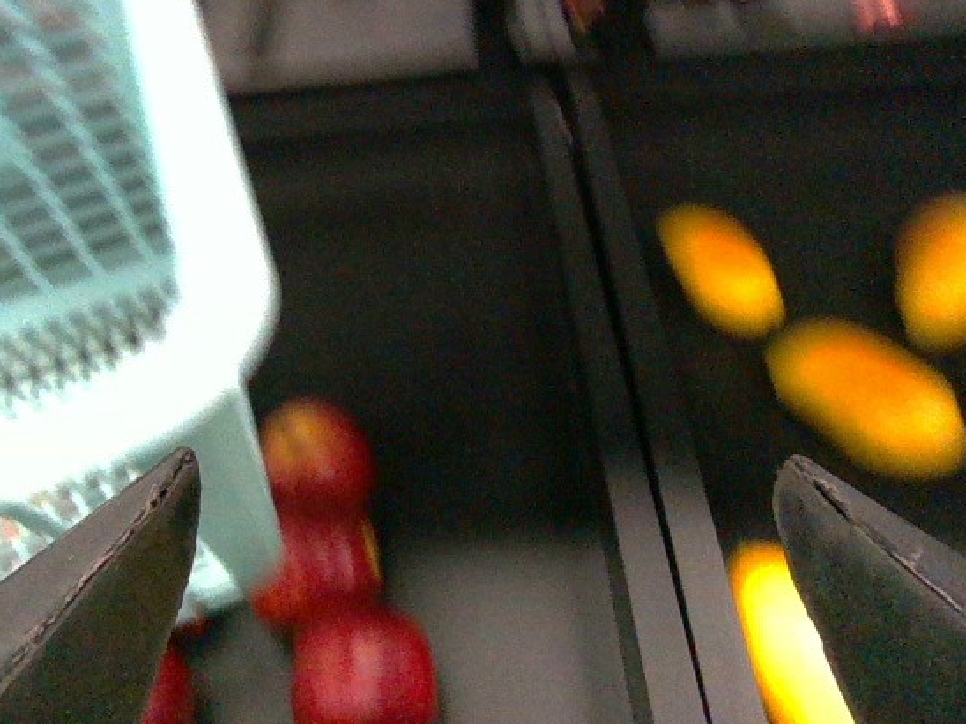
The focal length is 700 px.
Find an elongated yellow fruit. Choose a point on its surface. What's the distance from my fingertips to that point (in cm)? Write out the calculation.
Where the fingertips would meet: pixel (484, 477), depth ≈ 10.0 cm
Elongated yellow fruit: pixel (723, 272), depth ≈ 56.3 cm
Forward = object depth - fingertip depth = 56.3 - 10.0 = 46.3 cm
Right of the fingertips ≈ 22.9 cm
Down from the fingertips ≈ -6.1 cm
Distance = √(forward² + right² + down²) = √(46.3² + 22.9² + (-6.1)²) = 52.0 cm
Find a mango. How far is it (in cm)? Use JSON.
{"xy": [935, 303], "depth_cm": 53.0}
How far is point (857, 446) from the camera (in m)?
0.470
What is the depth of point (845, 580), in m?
0.085
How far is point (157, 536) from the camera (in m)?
0.084
